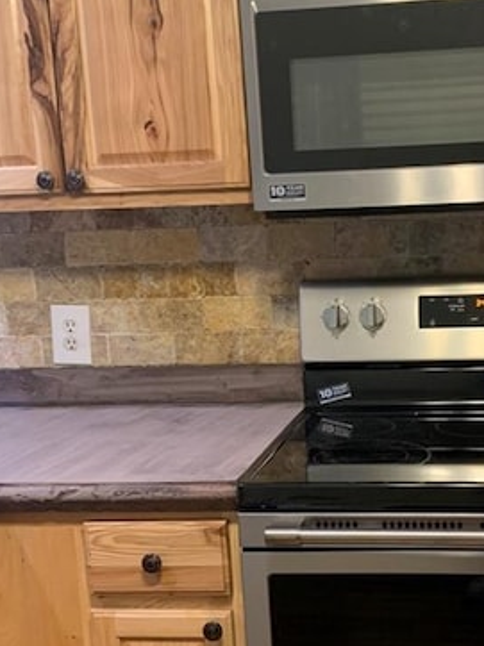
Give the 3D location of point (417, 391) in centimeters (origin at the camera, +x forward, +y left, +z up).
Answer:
(214, -34, -13)

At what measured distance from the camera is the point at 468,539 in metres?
1.65

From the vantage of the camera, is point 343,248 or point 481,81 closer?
point 481,81

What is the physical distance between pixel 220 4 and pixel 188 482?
841 mm

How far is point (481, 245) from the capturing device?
2.19 m

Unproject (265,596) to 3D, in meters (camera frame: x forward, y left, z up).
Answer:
(1.75, -0.04, -0.44)

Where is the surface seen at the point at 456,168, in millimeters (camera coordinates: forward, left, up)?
(1862, -361, 260)

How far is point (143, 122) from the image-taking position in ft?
6.78

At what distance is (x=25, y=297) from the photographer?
2476mm

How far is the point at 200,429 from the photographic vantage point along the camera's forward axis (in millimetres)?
2132

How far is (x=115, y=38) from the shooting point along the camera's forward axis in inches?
81.1

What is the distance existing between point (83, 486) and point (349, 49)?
2.78 feet

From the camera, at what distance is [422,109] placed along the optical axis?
188 cm

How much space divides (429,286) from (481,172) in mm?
331

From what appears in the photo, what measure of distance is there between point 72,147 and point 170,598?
0.84m

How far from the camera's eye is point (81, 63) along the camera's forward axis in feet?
6.83

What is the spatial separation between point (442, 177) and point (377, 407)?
511mm

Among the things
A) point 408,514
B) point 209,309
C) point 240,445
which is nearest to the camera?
point 408,514

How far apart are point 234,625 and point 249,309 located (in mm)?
746

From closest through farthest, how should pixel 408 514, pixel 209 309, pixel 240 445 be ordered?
pixel 408 514, pixel 240 445, pixel 209 309

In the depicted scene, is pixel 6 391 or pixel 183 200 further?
pixel 6 391

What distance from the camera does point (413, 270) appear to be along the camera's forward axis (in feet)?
7.33

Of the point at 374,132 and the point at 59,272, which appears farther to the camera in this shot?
the point at 59,272
